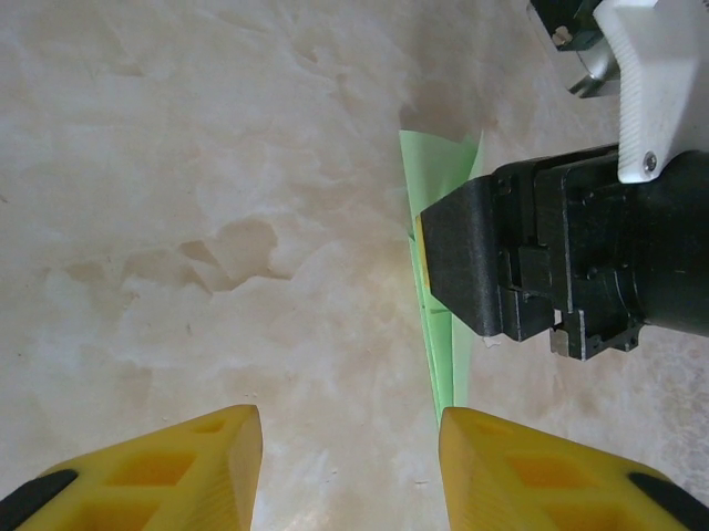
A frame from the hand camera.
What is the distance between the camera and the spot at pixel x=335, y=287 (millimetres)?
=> 197mm
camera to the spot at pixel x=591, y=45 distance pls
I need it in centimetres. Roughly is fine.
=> 13cm
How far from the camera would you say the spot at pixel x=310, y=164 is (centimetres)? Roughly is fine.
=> 20cm
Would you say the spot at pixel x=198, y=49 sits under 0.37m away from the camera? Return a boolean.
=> true
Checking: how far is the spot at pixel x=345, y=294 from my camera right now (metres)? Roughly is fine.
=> 0.20m
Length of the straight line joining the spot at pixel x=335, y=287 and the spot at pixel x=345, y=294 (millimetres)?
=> 6mm
